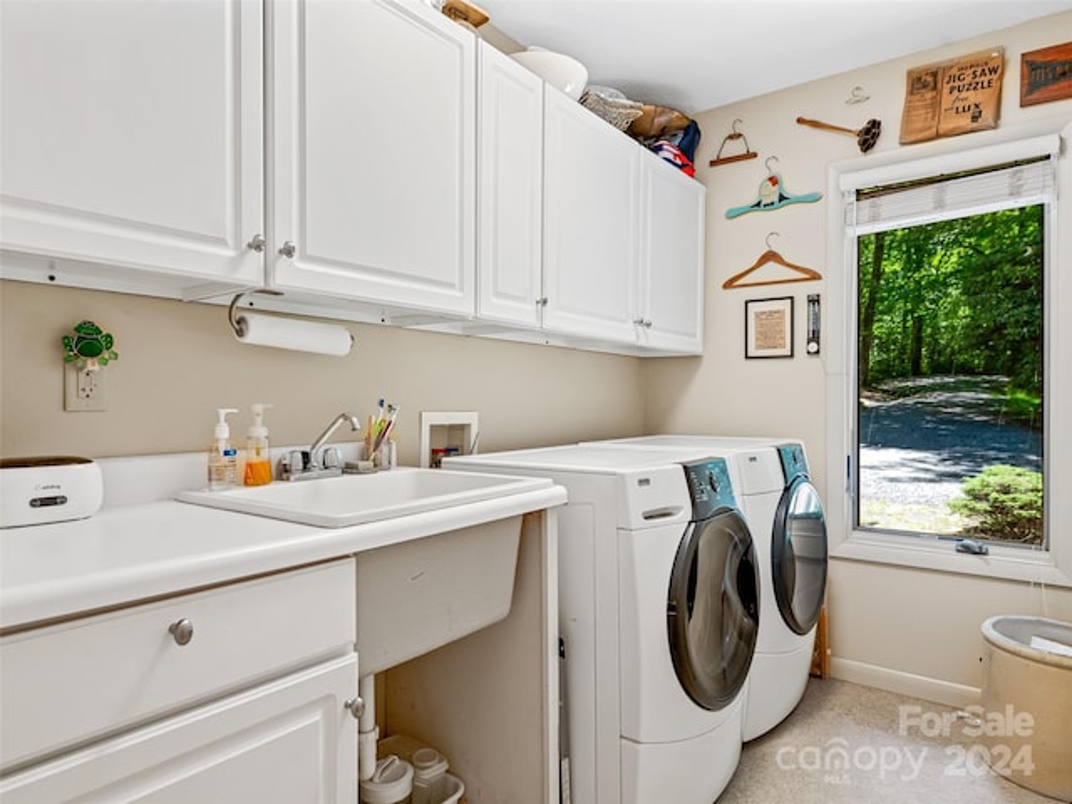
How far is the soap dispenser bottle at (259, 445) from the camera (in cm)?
153.0
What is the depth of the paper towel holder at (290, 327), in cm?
159.9
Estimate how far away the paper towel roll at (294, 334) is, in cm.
156.8
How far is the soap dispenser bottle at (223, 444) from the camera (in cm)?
146.3
